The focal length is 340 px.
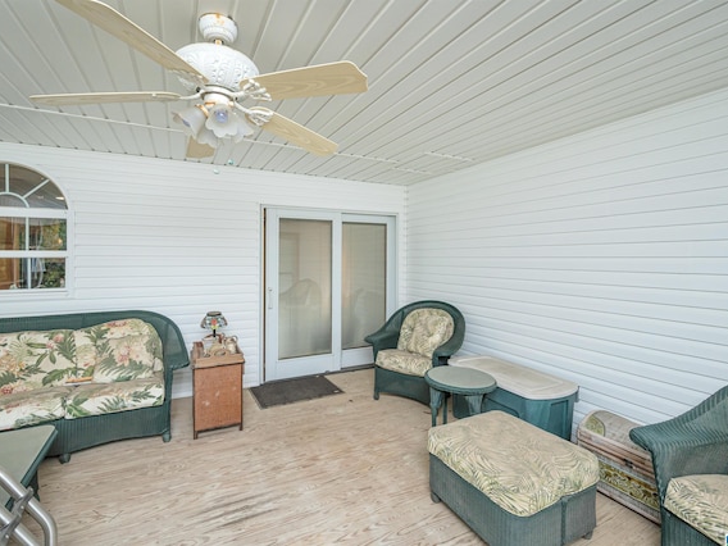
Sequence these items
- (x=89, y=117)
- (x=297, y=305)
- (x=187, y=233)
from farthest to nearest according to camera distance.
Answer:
(x=297, y=305)
(x=187, y=233)
(x=89, y=117)

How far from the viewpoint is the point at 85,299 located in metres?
3.48

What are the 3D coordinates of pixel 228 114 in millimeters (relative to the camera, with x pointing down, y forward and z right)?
(-718, 1529, -617)

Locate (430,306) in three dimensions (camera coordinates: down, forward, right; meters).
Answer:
(0.43, 4.44, 0.83)

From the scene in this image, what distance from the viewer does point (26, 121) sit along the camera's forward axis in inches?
104

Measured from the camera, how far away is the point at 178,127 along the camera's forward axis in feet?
9.30

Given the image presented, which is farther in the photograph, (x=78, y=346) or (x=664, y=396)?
(x=78, y=346)

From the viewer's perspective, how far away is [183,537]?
1975 millimetres

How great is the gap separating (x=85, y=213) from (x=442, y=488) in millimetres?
4151

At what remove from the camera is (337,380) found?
4.64 m

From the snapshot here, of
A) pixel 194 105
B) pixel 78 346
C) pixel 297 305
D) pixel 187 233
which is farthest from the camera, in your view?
pixel 297 305

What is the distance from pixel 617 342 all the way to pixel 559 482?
59.6 inches

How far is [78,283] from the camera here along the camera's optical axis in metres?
3.44

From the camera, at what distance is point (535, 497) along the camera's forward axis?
1.79 metres

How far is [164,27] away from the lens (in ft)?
5.27

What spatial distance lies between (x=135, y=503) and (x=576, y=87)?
3.99 m

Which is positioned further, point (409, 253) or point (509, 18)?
point (409, 253)

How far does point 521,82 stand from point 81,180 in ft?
13.5

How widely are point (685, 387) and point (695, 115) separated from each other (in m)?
1.88

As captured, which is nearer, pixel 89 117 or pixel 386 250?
pixel 89 117

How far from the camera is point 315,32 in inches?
65.8

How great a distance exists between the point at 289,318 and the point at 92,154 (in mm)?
2857

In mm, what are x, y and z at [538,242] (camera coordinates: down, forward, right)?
(-294, 3443, 1696)
